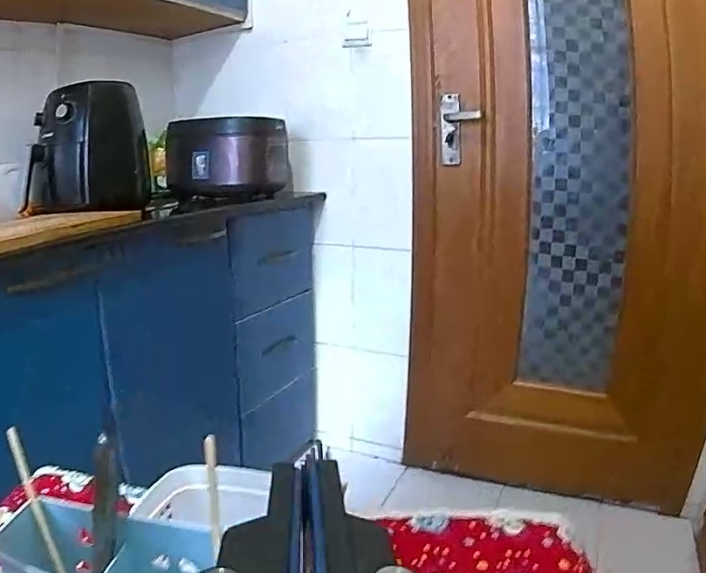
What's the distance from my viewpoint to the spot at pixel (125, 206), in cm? 103.4
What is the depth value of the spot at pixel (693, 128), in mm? 1042
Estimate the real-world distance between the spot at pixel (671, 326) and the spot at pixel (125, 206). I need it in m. 1.290
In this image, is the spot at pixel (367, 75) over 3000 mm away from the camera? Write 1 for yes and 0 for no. 0
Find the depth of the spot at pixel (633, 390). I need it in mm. 1220
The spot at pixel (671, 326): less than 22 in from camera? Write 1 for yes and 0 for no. 0
